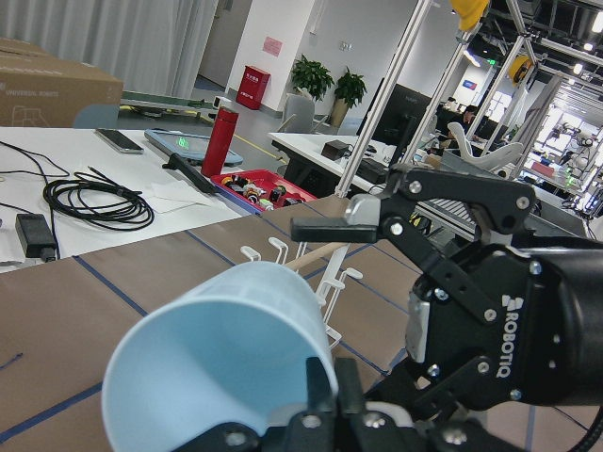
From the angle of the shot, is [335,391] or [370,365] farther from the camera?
[370,365]

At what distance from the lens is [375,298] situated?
94.4 cm

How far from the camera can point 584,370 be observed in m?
0.176

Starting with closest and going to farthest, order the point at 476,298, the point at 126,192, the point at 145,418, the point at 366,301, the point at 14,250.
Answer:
the point at 145,418, the point at 476,298, the point at 14,250, the point at 366,301, the point at 126,192

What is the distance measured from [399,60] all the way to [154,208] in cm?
82.0

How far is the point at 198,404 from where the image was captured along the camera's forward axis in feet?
0.575

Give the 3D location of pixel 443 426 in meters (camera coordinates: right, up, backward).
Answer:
(0.035, -0.050, -0.110)

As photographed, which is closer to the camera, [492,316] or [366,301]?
[492,316]

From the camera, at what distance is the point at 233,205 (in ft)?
4.138

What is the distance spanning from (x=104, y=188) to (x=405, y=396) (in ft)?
3.356

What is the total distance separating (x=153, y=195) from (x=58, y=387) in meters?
0.720

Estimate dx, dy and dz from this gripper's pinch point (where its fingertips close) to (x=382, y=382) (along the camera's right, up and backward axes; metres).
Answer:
(0.027, -0.020, -0.057)

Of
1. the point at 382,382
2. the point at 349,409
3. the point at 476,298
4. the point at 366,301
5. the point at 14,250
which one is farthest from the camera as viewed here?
the point at 366,301

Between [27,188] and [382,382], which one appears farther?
[27,188]

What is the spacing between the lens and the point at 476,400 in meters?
0.205

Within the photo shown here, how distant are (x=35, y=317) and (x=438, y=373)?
1.757ft

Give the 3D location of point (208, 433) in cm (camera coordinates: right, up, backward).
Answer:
(-2.3, -5.0, -10.7)

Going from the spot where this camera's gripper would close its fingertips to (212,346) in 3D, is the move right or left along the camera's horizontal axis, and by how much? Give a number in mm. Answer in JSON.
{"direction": "left", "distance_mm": 54}

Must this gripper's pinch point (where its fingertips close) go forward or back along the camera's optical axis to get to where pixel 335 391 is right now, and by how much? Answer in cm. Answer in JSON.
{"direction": "back", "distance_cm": 3.0}

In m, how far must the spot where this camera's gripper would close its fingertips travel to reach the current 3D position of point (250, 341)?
0.064

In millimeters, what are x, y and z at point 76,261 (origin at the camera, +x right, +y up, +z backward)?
(-354, -52, -681)

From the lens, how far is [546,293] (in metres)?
0.186

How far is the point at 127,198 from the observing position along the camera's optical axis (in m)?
1.071

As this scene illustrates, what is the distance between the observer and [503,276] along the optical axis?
190mm

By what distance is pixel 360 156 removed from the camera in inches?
55.11

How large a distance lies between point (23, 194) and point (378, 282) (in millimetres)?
799

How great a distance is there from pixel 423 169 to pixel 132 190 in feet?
3.509
